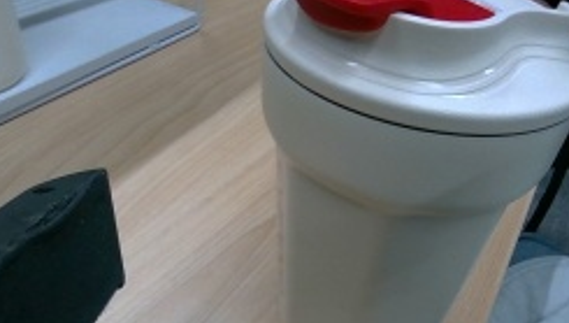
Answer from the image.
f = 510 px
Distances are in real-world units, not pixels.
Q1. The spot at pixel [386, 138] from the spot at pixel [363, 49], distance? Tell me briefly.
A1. Looks like 2.1 centimeters.

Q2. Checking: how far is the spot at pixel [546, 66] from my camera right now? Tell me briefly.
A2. Approximately 12.5 centimeters.

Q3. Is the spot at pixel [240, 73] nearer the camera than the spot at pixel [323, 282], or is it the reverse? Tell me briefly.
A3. That would be the spot at pixel [323, 282].

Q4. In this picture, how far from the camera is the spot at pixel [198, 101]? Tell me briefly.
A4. I'd estimate 36.9 centimeters.

